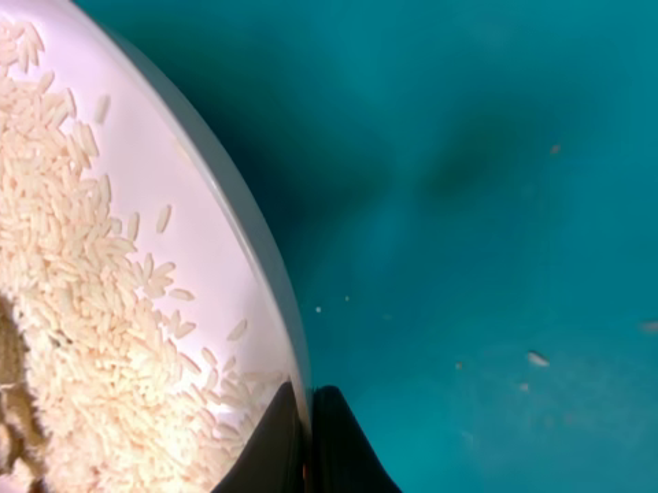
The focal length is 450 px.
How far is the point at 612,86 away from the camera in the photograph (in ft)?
0.356

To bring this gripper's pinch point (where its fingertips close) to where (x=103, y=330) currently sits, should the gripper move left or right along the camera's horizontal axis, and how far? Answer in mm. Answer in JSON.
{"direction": "left", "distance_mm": 58}

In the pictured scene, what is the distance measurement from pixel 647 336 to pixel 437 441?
70 millimetres

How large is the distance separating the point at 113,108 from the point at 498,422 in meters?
0.143

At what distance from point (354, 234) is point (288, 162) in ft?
0.099

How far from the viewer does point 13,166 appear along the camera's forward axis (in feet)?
0.388

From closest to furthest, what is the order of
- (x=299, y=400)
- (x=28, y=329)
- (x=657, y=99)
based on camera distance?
1. (x=299, y=400)
2. (x=657, y=99)
3. (x=28, y=329)

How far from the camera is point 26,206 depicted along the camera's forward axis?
12.0 cm

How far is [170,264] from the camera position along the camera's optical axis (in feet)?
0.377

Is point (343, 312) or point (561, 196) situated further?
point (343, 312)

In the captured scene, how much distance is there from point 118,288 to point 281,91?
0.241 feet

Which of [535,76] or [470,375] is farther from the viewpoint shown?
[470,375]

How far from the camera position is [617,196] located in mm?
115

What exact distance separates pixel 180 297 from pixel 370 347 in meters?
0.065

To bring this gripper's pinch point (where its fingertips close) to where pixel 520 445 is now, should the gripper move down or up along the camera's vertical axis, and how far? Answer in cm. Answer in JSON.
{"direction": "down", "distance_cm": 2.9}

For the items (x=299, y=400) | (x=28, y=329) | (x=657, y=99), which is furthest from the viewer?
(x=28, y=329)

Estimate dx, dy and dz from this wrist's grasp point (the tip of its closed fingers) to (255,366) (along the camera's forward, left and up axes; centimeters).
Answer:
(1.7, 1.4, 0.3)

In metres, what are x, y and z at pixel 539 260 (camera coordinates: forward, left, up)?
(0.124, -0.058, -0.004)

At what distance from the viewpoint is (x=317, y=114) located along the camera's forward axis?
0.131 metres

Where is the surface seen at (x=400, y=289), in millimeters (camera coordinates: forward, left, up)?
(139, -22, -13)

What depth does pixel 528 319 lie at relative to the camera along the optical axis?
0.426 feet

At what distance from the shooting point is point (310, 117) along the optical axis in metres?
0.132

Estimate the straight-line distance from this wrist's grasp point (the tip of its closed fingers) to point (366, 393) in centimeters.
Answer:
6.3

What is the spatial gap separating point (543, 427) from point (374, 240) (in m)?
0.077

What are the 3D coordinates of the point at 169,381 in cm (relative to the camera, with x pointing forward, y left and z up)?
(12.0, 4.4, -3.7)

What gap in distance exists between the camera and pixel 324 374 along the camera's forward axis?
0.156 metres

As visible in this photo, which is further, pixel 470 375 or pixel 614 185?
pixel 470 375
